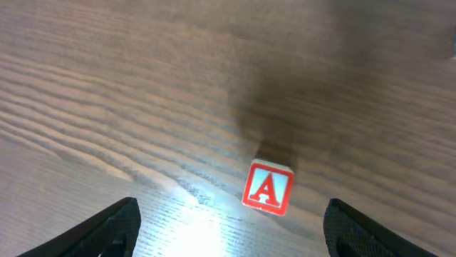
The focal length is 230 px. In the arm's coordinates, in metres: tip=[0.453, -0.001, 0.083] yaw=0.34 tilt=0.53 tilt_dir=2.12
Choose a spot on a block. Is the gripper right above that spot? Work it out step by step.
Block: pixel (268, 188)
Where the gripper would land: (242, 177)
Gap right in the picture ≈ 0.020 m
Gap up in the picture ≈ -0.002 m
Picture right, in the arm's axes = (cos(yaw), sin(yaw)) = (cos(0.34), sin(0.34)) = (0.943, 0.333)
Picture up, in the arm's axes = (-sin(yaw), cos(yaw)) = (-0.333, 0.943)
Move = gap right × picture right + gap up × picture up = 0.020 × (0.943, 0.333) + (-0.002) × (-0.333, 0.943) = (0.020, 0.005) m
Target = tip + move = (0.453, -0.001) + (0.020, 0.005) = (0.473, 0.004) m
Distance to move = √(0.020² + 0.005²) = 0.021 m
Lined up (within 0.02 m)? 0.021 ≥ 0.02, so no
